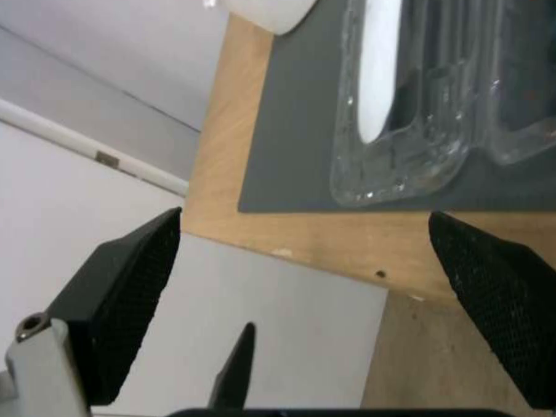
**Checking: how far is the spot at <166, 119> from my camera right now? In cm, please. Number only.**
99.3

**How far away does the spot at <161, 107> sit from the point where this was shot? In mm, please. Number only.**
997

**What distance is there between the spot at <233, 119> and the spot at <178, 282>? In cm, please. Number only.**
37.6

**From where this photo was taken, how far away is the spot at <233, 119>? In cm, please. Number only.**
47.0

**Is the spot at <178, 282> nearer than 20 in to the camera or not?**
no

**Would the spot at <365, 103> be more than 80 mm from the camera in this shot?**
yes

